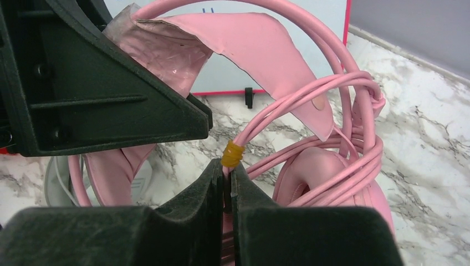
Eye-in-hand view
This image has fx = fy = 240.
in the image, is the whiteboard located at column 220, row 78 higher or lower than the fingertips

higher

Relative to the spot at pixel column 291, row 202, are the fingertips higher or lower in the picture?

higher

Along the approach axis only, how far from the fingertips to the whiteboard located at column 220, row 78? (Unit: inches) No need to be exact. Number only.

11

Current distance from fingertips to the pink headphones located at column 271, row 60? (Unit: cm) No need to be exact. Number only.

7

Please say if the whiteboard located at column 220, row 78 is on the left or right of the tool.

left

